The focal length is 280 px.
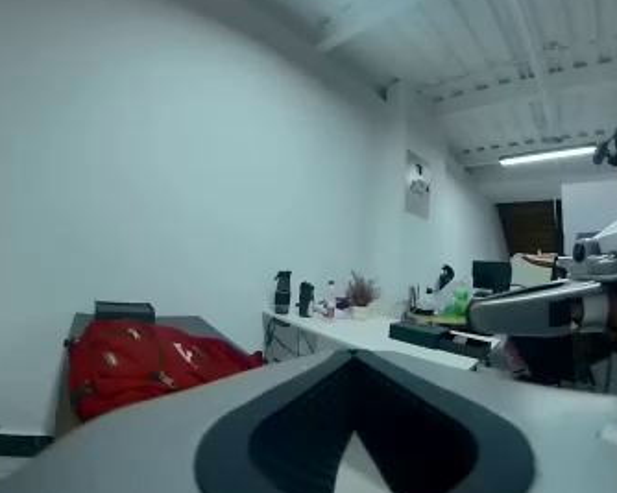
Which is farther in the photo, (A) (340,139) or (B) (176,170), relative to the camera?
(A) (340,139)

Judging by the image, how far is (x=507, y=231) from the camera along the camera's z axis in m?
5.157

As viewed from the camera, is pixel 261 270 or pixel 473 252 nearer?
pixel 261 270

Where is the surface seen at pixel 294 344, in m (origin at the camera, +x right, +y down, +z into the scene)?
(-0.093, 0.616, 1.723)

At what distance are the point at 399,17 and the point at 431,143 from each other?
141.5 cm

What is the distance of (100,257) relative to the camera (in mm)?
1148

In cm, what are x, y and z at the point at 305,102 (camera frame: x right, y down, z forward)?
(-3.6, -104.6, 187.1)

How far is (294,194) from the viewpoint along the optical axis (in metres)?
1.842

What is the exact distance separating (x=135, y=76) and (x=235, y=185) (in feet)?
2.579

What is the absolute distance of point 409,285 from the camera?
7.895 ft

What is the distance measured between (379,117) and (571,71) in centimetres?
192.7

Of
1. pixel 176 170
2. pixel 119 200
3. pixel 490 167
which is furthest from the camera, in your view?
pixel 490 167

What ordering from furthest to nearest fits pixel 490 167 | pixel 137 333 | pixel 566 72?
1. pixel 490 167
2. pixel 566 72
3. pixel 137 333

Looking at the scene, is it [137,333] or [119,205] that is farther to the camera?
[119,205]

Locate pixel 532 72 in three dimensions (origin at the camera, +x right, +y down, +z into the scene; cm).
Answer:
(208.4, -161.9, 182.7)

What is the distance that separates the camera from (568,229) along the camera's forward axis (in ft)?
14.038

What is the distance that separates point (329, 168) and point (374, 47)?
119.6 cm

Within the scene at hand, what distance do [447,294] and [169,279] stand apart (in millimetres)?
2064

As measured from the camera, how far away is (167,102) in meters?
1.276

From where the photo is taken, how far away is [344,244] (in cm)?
217.4

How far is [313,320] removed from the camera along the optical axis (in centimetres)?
152.1

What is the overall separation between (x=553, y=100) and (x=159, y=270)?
3.795 meters

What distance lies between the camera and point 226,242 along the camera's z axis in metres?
1.552
